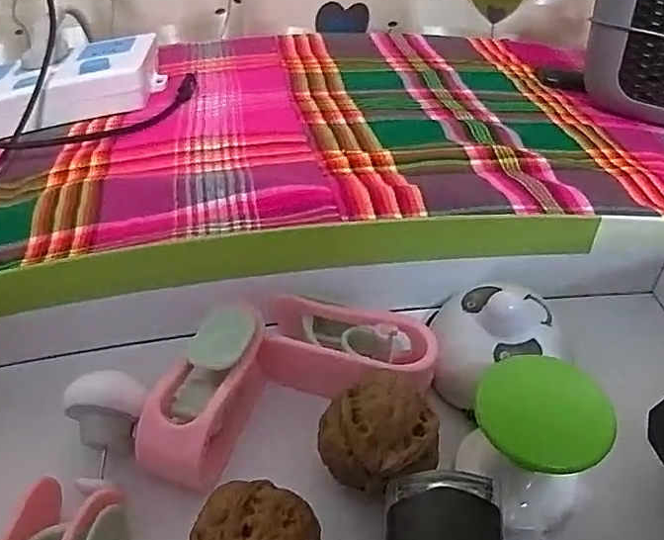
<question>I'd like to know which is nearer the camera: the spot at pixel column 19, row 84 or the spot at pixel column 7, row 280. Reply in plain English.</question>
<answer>The spot at pixel column 7, row 280, I think.</answer>
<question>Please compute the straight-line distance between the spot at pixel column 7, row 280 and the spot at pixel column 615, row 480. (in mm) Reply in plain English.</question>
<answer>They're about 178 mm apart.</answer>
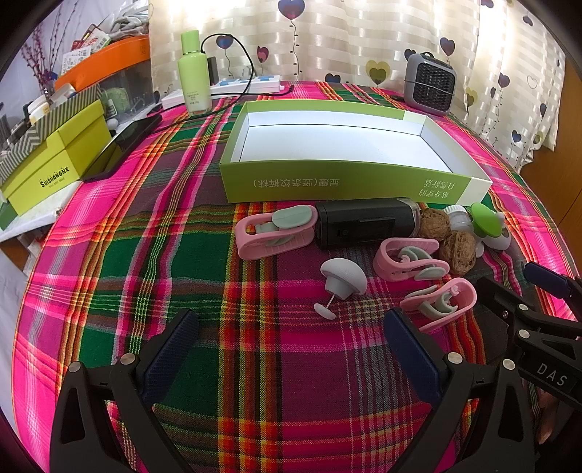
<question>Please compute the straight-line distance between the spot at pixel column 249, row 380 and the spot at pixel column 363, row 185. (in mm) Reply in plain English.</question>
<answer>They're about 143 mm apart.</answer>
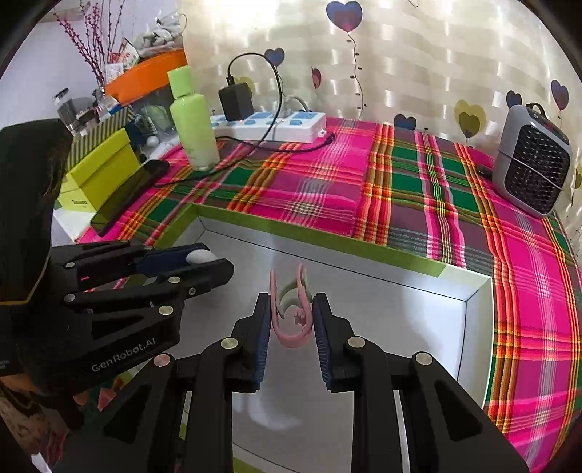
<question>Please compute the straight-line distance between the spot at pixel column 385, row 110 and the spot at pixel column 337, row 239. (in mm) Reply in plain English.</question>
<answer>They're about 340 mm apart.</answer>
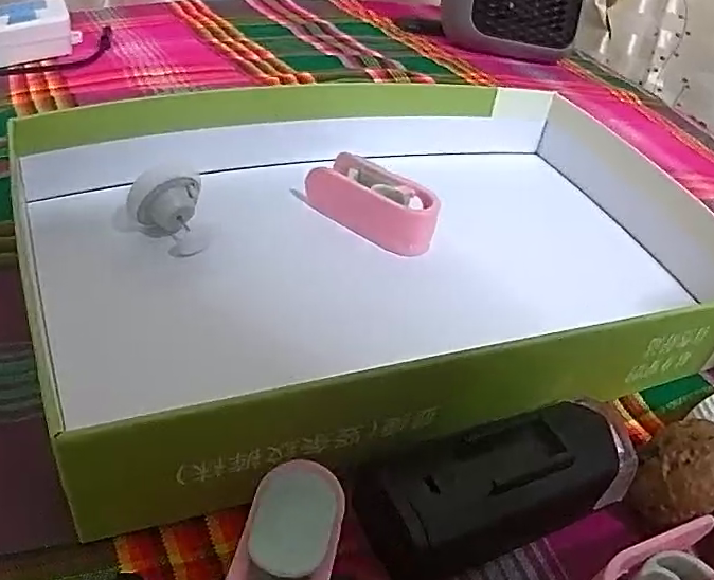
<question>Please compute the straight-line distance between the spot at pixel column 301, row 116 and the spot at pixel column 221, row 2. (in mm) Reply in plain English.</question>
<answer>They're about 311 mm apart.</answer>
